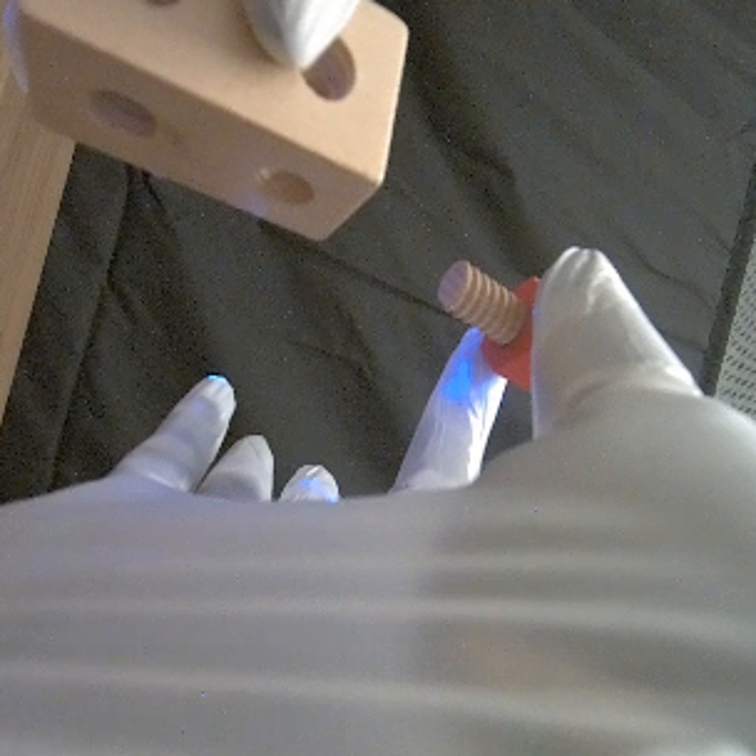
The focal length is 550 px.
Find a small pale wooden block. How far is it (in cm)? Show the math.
Pixel: (157, 85)
Opposite edges: (30, 89), (392, 124)
Size in the image = √((392 − 30)² + (124 − 89)²) = 364 px
Real size ≈ 6.0 cm
Depth = focal length × real size ÷ size in the image = 550 × 6.0 ÷ 364 = 9.1 cm
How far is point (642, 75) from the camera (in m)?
0.70
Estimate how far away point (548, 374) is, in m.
0.10
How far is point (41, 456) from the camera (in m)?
0.52
